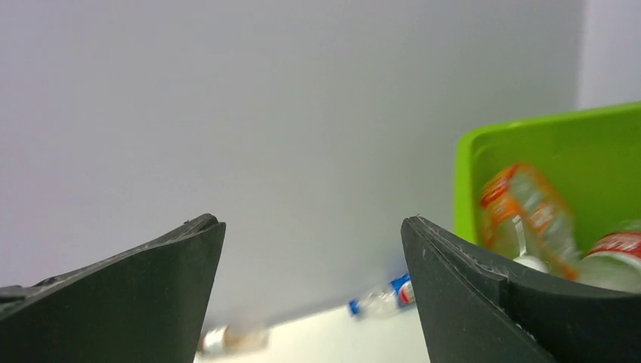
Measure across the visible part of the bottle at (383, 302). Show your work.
True span ≈ 6.0 cm
Edge pixels: (376, 288), (389, 315)
Span in the image = √((389 - 376)² + (315 - 288)²) = 30 px
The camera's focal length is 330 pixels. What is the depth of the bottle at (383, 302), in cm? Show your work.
Depth = focal length · true span / span in the image = 330 · 6.0 / 30 = 66.0 cm
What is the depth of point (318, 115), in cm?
51.1
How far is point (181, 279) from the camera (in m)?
0.105
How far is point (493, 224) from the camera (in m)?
0.363
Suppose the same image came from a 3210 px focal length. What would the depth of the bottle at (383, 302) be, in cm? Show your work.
Depth = focal length · true span / span in the image = 3210 · 6.0 / 30 = 642.0 cm
